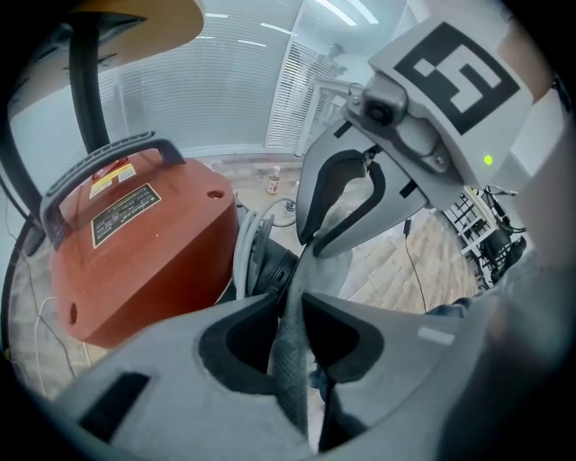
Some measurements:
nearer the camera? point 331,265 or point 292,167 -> Point 331,265.
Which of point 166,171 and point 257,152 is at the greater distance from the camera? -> Point 257,152.
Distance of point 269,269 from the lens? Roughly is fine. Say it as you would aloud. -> Eleven centimetres.
